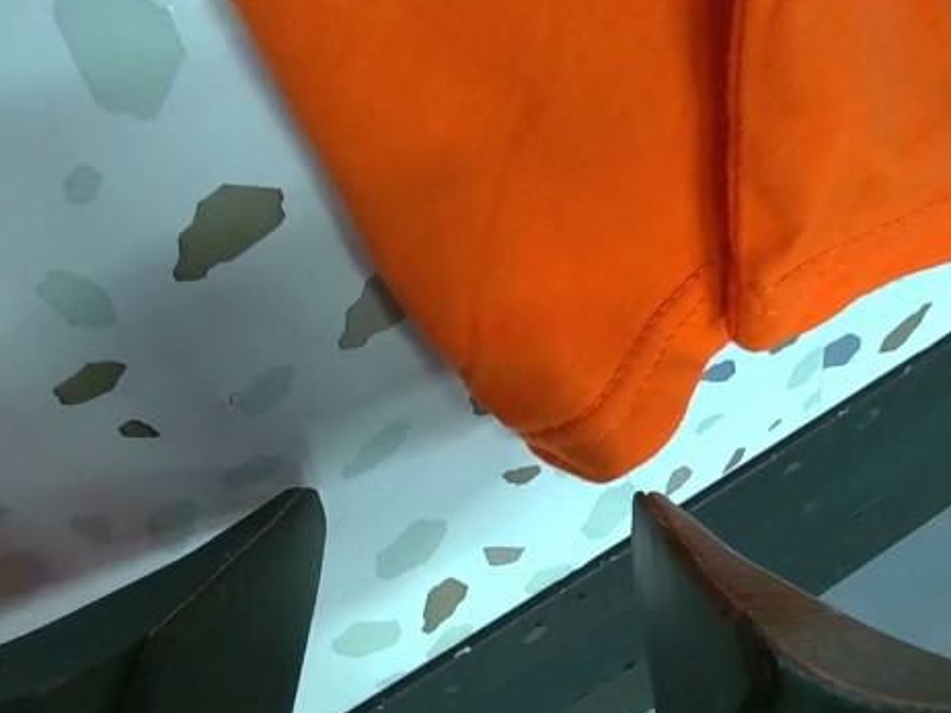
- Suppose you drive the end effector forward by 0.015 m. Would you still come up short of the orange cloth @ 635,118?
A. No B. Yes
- B
